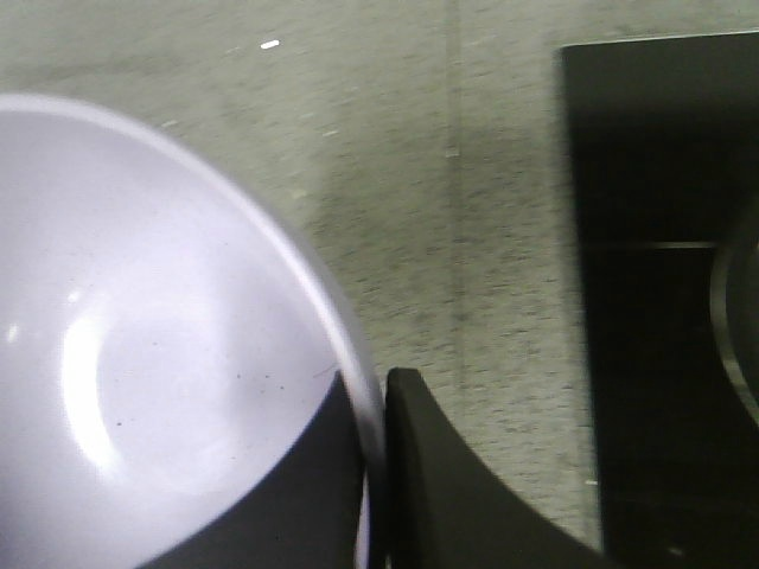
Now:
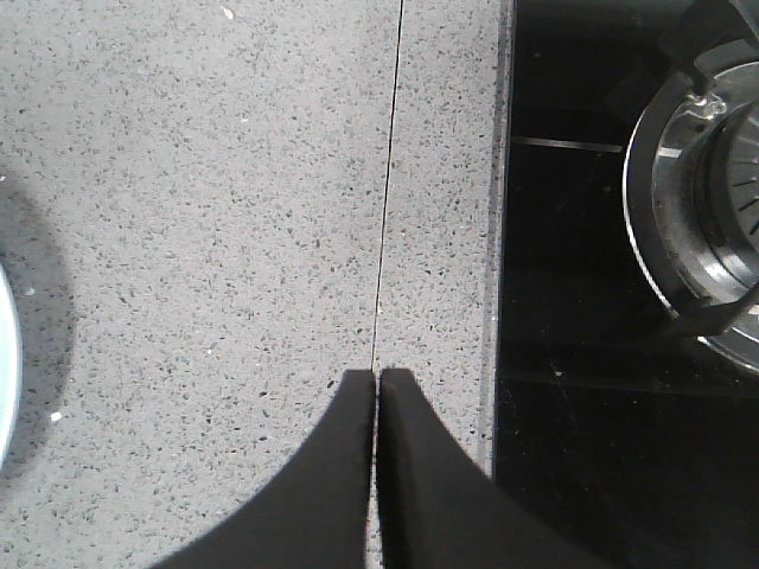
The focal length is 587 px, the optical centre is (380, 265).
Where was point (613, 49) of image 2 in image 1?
[680, 179]
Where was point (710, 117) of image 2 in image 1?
out of view
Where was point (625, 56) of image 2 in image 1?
[694, 184]
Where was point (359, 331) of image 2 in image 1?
hidden
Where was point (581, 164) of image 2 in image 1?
[659, 304]
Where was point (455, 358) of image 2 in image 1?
hidden
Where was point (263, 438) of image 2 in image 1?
out of view
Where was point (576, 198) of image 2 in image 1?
[659, 343]
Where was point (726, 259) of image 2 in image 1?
out of view
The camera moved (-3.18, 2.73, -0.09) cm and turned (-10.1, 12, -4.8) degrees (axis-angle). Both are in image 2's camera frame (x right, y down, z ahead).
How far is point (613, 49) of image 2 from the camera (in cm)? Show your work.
Same point in image 1: (680, 179)
Lens distortion: small
With the camera's turn undone = (680, 179) rotated by (10.1, -12, 4.8) degrees = (556, 101)
Shift in x = 556 − 613 = -57 px
Pixels from centre = 556 − 380 = 176 px
Depth = (focal length × move right − pixels from centre × move ahead) / shift = (587 × (-3.18) − 176 × (-0.09)) / (-57) = (-1866.66 − (-15.84)) / (-57) = -1850.82 / (-57) = 32.5 cm
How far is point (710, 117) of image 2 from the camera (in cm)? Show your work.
Same point in image 1: out of view, so can't triangulate
Estimated depth ≈ 30.1 cm
